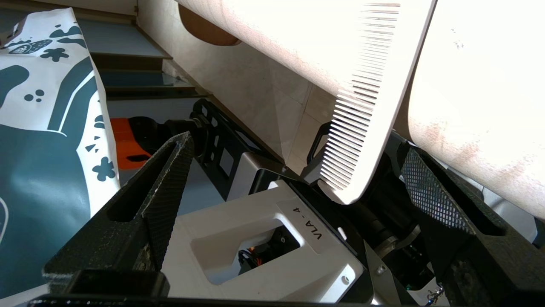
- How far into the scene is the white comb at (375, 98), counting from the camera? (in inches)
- Approx. 4.0 in
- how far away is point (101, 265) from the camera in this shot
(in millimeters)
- Approx. 61 mm
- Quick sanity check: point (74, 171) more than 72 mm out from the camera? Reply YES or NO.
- YES
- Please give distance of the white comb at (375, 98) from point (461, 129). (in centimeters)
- Approx. 2.9 cm
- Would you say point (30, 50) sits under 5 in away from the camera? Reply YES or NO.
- NO
